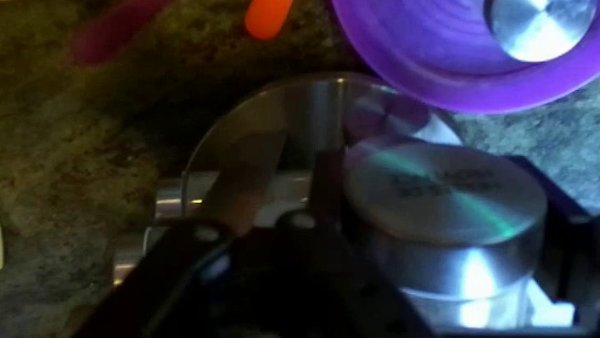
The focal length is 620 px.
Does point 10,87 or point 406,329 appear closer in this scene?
point 406,329

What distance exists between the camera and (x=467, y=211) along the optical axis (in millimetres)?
136

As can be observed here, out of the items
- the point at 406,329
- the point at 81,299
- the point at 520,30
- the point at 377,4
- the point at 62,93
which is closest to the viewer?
the point at 406,329

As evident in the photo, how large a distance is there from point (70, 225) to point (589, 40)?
1.167 ft

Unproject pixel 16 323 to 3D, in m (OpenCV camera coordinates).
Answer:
(-0.215, 0.117, 0.484)

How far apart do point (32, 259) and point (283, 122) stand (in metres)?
0.221

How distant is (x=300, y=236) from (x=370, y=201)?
26 millimetres

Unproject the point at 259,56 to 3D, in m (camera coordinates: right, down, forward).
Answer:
(-0.025, -0.069, 0.376)

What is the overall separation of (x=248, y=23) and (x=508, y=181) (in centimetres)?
24.2

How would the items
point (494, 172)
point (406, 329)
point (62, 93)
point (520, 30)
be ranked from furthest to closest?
point (62, 93)
point (520, 30)
point (494, 172)
point (406, 329)

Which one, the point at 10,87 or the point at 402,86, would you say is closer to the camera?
the point at 402,86

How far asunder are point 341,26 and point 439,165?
0.204 metres

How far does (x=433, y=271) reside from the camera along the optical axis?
0.129 meters

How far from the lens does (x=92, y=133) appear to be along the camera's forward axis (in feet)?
1.335

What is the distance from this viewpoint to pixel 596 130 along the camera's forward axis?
0.384m

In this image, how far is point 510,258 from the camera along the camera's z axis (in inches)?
5.12

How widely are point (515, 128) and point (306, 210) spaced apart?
29.1cm

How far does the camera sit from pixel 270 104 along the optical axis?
365mm

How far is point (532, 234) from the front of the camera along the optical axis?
0.133 metres

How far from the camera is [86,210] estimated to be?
0.434m

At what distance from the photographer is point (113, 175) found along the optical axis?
1.377 ft

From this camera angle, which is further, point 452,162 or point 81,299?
point 81,299

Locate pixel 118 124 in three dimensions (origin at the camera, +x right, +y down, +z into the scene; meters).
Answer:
(-0.117, -0.029, 0.403)
